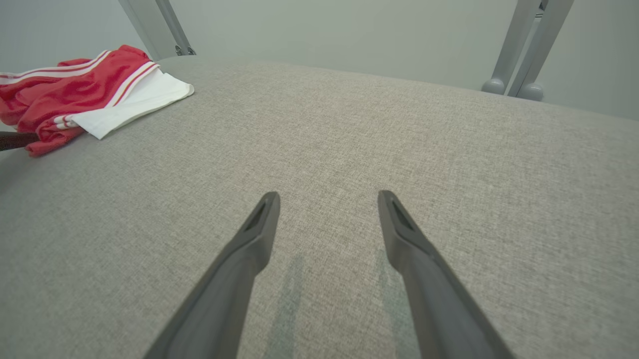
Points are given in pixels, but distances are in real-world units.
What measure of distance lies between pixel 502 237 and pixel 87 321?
0.243 m

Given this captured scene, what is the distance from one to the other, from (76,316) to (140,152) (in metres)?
0.147

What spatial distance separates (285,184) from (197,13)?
861mm

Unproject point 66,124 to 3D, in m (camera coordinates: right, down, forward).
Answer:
(-0.281, -0.060, 0.261)

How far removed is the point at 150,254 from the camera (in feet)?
0.519

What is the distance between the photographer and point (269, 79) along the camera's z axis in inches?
12.56

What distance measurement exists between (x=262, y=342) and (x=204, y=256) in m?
0.063

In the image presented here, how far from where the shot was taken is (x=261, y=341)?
0.117 meters

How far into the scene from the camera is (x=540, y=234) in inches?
5.20

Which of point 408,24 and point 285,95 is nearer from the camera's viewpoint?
point 285,95

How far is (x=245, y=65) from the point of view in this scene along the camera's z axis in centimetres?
37.7

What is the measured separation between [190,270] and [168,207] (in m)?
0.061

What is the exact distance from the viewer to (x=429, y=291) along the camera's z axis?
66 mm

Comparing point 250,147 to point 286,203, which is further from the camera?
point 250,147

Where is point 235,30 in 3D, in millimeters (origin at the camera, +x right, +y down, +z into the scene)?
(-251, -450, 738)

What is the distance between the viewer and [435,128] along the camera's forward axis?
0.676 ft

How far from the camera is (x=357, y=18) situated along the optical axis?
54.3 cm

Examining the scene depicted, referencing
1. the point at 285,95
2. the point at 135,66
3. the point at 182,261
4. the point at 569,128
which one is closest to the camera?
the point at 182,261

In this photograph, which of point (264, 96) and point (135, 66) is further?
point (135, 66)

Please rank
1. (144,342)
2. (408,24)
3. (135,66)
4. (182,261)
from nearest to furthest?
(144,342)
(182,261)
(135,66)
(408,24)

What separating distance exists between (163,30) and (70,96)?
2.296 ft

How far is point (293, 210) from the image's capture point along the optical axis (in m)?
0.164

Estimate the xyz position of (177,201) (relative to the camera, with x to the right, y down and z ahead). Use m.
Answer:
(-0.106, 0.017, 0.184)
